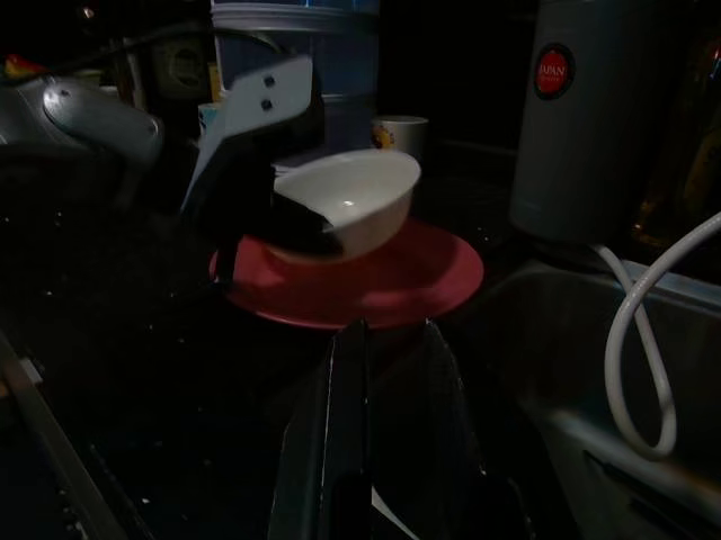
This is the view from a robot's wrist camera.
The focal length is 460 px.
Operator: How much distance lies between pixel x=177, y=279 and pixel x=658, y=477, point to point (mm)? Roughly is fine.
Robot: In the real scene, pixel x=177, y=279 and pixel x=658, y=477 are separated by 479 mm, point to point.
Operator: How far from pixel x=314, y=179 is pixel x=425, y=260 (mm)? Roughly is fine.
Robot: A straight line from pixel x=425, y=260 to pixel x=314, y=179 would be 116 mm long.
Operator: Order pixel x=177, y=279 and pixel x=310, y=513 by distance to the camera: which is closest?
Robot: Looking at pixel x=177, y=279 and pixel x=310, y=513, the camera sits closer to pixel x=310, y=513.
